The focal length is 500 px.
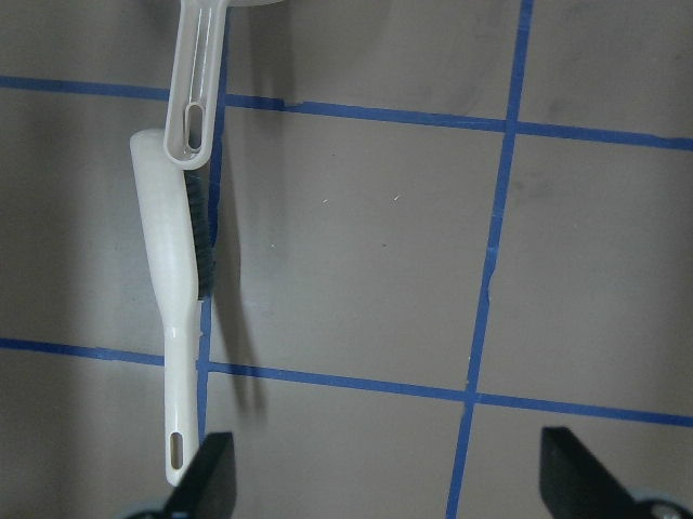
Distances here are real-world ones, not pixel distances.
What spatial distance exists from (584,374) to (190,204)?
1.212ft

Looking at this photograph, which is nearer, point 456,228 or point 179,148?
point 179,148

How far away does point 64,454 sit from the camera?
1.600 ft

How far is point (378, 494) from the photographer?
47.4cm

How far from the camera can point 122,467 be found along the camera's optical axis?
19.12 inches

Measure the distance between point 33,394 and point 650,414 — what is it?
57.2cm

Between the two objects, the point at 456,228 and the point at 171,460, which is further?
the point at 456,228

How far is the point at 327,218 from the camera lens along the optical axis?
1.428ft

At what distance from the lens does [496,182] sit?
0.422 meters

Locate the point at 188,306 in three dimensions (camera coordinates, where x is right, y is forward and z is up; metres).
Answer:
(-0.125, 0.395, -0.036)

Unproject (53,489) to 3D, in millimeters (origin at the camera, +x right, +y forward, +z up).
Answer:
(-291, 495, -226)

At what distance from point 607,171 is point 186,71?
33.8 cm

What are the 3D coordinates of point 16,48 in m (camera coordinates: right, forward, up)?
(-0.284, 0.428, 0.183)

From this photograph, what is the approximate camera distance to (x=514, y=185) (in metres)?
0.422

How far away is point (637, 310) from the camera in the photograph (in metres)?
0.433

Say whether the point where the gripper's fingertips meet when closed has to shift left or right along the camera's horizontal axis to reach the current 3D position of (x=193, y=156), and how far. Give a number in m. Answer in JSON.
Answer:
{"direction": "left", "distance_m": 0.116}

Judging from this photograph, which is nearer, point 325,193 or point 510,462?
point 325,193

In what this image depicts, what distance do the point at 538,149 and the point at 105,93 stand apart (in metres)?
0.369

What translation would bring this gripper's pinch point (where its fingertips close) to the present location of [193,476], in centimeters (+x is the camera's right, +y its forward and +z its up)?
(-4.9, -4.1, 0.6)

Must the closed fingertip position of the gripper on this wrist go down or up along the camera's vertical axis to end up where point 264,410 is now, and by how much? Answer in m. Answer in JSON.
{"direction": "down", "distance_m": 0.081}

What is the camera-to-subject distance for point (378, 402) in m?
0.459

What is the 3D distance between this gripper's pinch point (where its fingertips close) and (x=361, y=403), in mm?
309

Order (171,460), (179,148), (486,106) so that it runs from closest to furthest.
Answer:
(179,148) → (171,460) → (486,106)

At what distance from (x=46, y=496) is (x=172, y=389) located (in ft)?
0.781

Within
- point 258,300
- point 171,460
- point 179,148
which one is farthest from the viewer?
point 258,300

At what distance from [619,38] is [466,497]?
16.52 inches

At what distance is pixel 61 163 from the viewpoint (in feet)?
1.448
